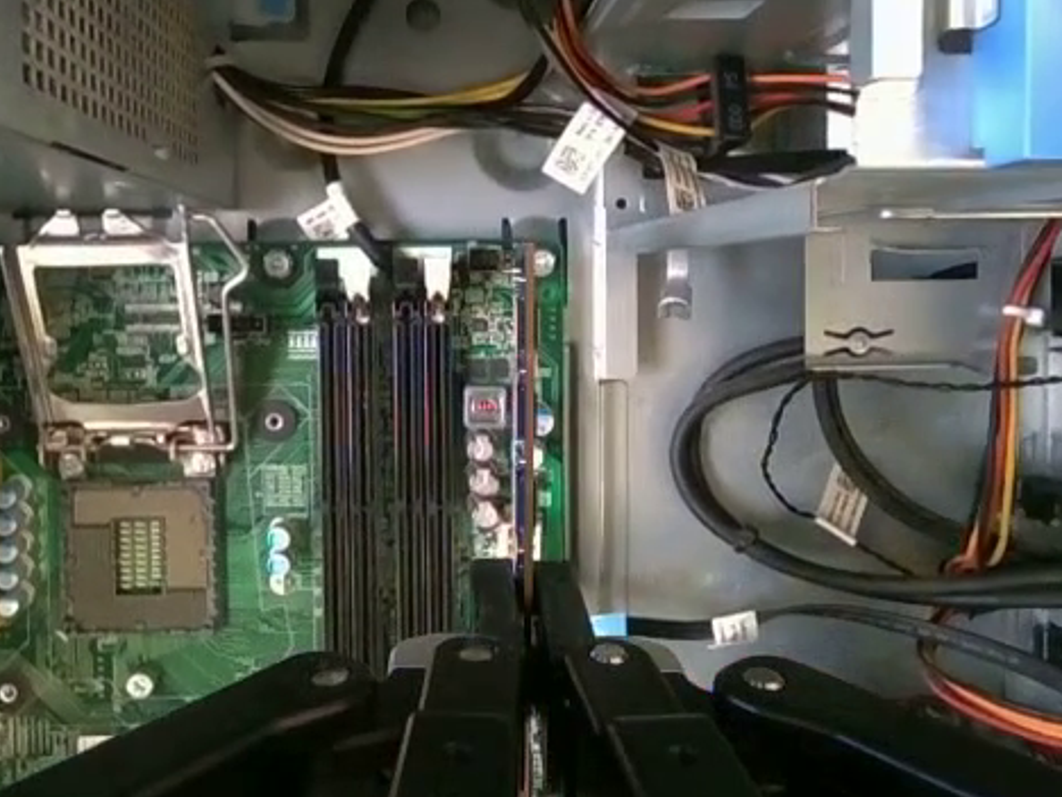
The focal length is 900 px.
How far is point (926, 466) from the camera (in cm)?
26.4
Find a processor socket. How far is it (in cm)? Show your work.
Location: (139, 539)
Endpoints: (66, 557), (212, 557)
Apparent span = 212 - 66 = 146 px
Actual span ~ 3.9 cm
Distance = focal length * actual span / apparent span = 900 * 3.9 / 146 = 24.0 cm
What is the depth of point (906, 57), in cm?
10.0
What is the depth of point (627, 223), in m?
0.252
